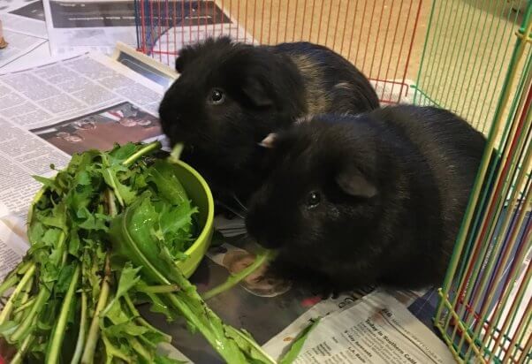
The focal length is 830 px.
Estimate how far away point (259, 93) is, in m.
0.654
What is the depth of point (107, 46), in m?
0.989
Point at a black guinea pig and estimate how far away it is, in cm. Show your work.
Position in the image: (366, 197)
Endpoints: (251, 236), (481, 156)
Size in the image = √((481 − 251)² + (236 − 156)²) = 244 px
Actual size ≈ 17.9 cm
Distance from the camera = focal length × actual size ÷ size in the image = 830 × 17.9 ÷ 244 = 60.9 cm
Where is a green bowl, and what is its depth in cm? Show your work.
Position in the image: (202, 216)
Endpoints: (41, 189), (213, 219)
Size in the image = √((213 − 41)² + (219 − 189)²) = 175 px
Actual size ≈ 14.1 cm
Distance from the camera = focal length × actual size ÷ size in the image = 830 × 14.1 ÷ 175 = 66.9 cm
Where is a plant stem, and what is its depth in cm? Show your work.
Position in the image: (239, 275)
Endpoints: (203, 299), (272, 253)
Size in the image = √((272 − 203)² + (299 − 253)²) = 83 px
Actual size ≈ 6.2 cm
Distance from the camera = focal length × actual size ÷ size in the image = 830 × 6.2 ÷ 83 = 62.0 cm
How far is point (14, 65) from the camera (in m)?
0.931
